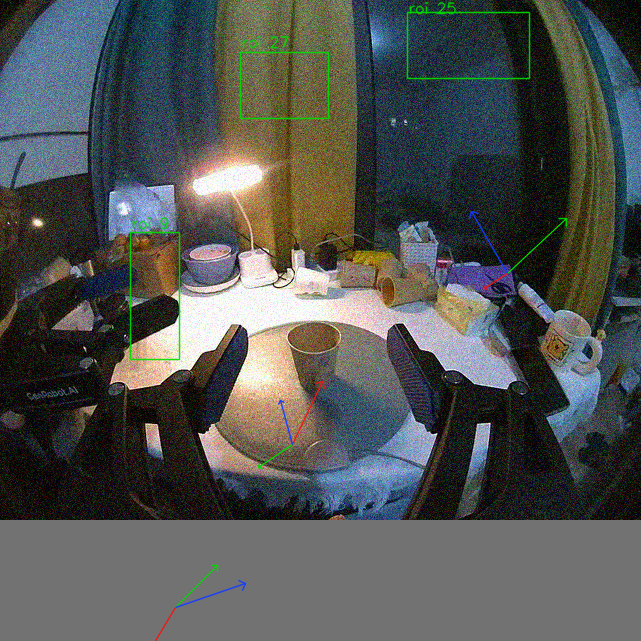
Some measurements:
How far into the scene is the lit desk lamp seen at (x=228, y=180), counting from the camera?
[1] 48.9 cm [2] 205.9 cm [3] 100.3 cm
1
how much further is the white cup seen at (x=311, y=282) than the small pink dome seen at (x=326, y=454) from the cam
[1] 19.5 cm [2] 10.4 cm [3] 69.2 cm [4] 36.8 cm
4
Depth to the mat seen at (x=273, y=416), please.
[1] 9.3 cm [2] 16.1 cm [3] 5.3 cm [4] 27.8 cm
4
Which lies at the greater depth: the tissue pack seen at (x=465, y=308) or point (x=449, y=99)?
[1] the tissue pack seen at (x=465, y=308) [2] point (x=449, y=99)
2
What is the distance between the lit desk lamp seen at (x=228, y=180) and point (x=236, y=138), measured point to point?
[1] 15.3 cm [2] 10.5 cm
1
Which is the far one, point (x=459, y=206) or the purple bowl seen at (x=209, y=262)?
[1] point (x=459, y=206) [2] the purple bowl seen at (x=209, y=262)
1
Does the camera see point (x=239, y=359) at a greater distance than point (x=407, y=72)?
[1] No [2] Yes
1
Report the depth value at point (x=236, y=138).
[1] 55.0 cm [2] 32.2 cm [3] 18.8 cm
1
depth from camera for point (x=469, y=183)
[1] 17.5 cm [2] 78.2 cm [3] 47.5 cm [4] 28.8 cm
2
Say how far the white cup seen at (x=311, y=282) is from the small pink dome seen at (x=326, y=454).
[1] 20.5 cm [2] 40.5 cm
2
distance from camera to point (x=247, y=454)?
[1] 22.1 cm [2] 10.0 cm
1
